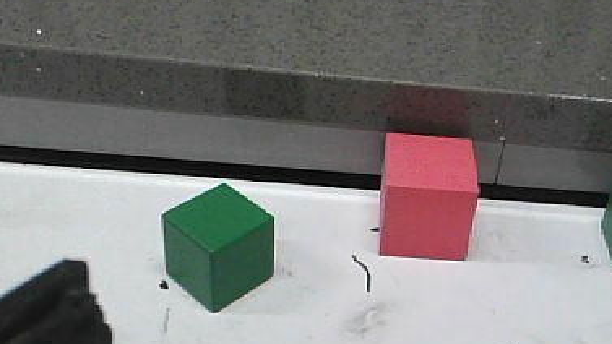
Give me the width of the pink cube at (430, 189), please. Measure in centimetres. 5.9 cm
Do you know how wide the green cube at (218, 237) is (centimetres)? 7.3 cm
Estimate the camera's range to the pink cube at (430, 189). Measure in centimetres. 49.7 cm
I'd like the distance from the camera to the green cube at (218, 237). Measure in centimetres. 45.8 cm
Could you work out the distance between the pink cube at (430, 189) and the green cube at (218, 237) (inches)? 5.2 in
